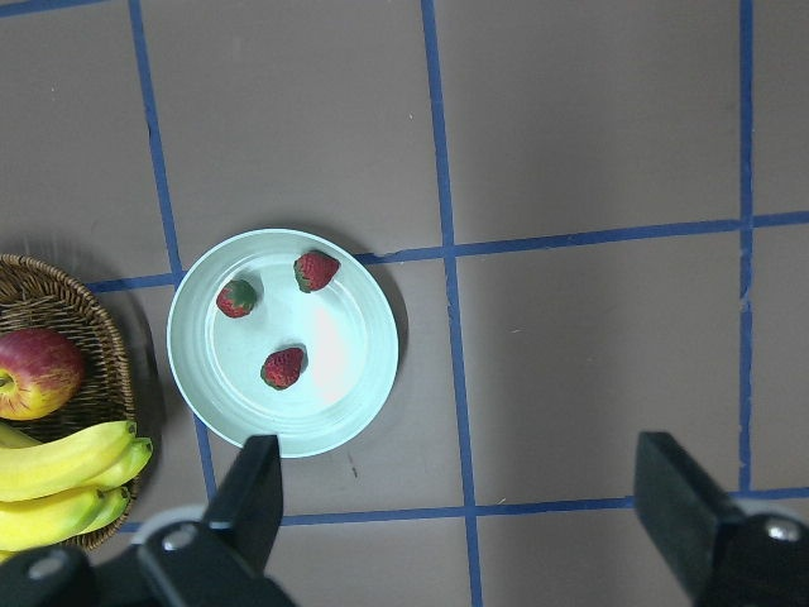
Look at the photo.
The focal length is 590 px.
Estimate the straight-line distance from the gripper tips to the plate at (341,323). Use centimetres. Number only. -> 35.5
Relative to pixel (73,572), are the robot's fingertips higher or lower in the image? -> higher
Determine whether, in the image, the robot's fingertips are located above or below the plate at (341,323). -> below
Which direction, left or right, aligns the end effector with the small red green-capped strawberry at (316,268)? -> left
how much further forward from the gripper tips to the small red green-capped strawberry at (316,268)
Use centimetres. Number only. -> 32.0
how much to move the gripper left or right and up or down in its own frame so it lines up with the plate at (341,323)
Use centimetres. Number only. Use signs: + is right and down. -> [-8.2, 5.1]
